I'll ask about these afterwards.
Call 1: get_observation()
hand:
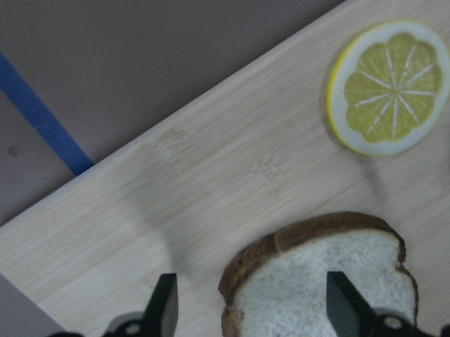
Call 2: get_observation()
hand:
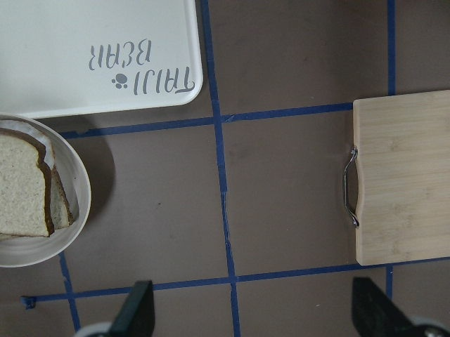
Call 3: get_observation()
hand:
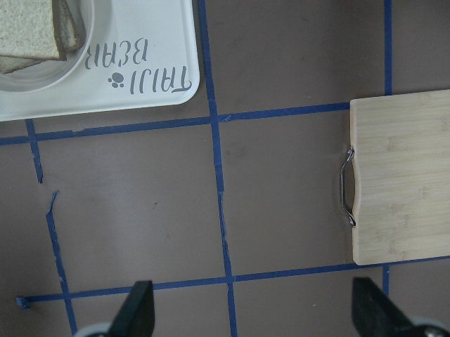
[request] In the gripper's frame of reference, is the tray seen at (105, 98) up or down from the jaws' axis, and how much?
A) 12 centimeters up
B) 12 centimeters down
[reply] A) 12 centimeters up
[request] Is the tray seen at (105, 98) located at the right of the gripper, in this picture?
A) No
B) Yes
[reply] A) No
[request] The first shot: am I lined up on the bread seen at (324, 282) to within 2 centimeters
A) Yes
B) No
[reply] B) No
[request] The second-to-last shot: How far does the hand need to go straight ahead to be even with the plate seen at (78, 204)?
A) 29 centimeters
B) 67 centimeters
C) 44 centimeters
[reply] A) 29 centimeters
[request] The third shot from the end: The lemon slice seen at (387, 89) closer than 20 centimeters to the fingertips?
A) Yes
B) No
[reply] A) Yes
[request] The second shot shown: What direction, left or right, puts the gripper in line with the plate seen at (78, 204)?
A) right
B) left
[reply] B) left
